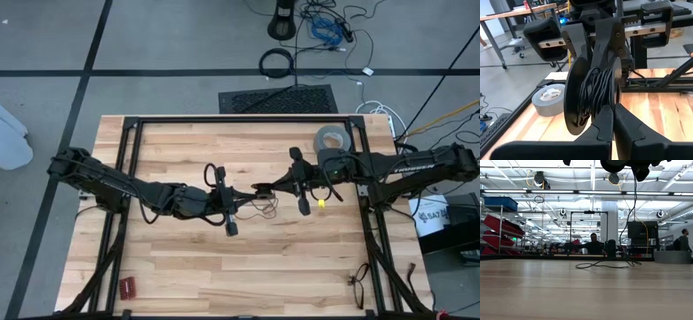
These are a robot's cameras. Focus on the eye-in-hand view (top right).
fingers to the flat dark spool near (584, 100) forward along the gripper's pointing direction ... 0.01 meters
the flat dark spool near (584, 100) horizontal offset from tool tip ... 0.02 meters left
